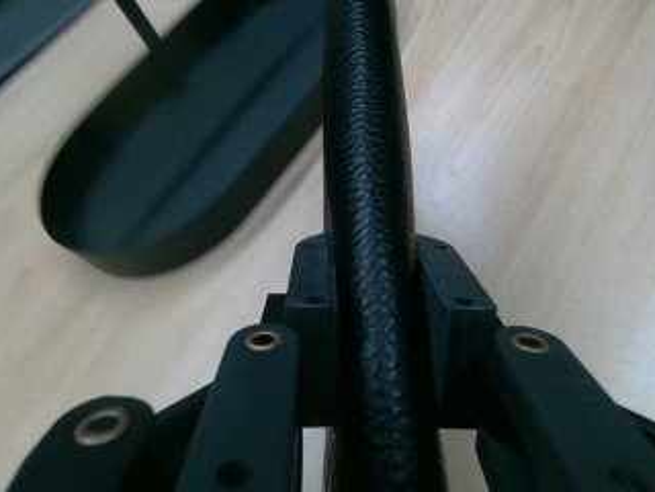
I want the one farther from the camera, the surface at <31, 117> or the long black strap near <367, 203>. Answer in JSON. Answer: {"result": "surface at <31, 117>"}
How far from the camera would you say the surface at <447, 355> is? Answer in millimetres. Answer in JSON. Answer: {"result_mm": 78}
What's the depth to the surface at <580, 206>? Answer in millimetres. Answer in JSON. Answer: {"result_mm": 205}
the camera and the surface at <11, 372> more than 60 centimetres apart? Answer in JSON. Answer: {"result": false}
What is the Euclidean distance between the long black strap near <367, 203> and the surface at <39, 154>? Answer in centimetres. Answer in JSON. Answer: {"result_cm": 36.3}
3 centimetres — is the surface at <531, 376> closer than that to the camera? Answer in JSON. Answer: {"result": false}
